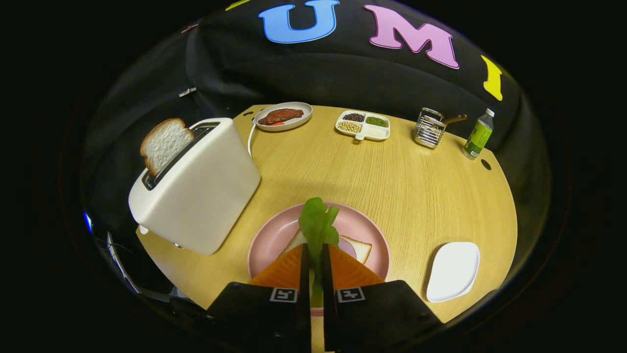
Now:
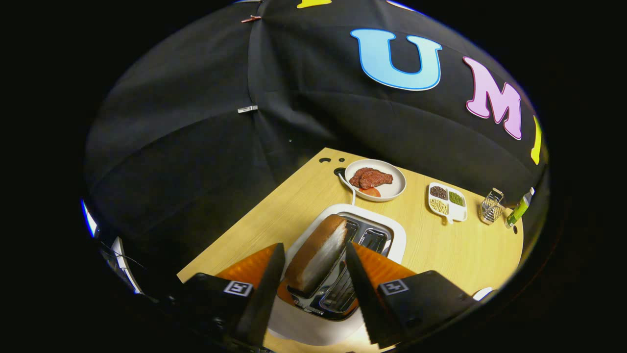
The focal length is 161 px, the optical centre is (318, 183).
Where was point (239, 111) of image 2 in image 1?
[180, 95]
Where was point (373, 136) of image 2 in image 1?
[288, 86]
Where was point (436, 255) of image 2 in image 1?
[342, 171]
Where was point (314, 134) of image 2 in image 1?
[244, 97]
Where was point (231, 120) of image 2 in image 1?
[175, 104]
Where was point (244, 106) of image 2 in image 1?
[184, 90]
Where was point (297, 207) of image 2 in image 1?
hidden
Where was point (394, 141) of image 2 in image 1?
[307, 85]
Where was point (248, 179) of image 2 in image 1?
hidden
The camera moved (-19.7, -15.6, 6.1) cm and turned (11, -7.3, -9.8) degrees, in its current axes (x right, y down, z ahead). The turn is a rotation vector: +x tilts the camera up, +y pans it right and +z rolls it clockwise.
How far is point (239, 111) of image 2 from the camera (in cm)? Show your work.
Same point in image 1: (180, 95)
Lens distortion: too large to triangulate
Depth ≈ 56.6 cm
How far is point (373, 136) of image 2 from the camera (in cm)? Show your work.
Same point in image 1: (288, 86)
Lens distortion: too large to triangulate
Depth ≈ 59.4 cm
